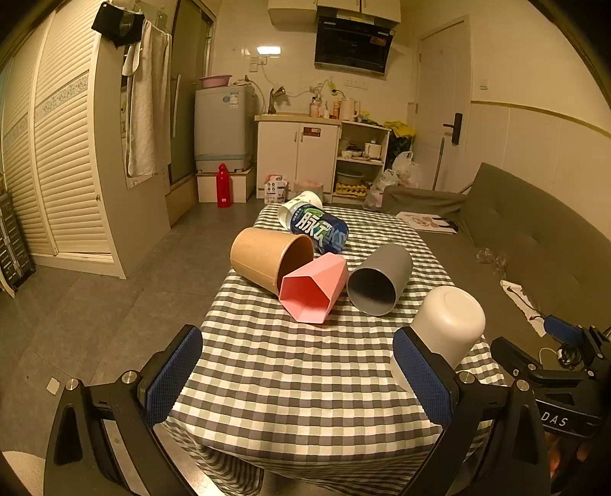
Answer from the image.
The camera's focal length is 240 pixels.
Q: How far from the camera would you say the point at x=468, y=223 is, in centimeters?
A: The depth is 107.7 cm.
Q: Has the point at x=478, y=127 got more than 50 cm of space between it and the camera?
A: yes
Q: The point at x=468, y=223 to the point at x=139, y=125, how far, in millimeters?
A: Somewhere around 1928 mm.
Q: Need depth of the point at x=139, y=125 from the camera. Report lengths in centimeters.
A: The point at x=139, y=125 sits about 90.2 cm away.
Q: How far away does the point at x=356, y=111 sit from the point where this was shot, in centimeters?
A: It's 186.2 cm away.
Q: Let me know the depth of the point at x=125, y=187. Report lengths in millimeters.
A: Approximately 970 mm.
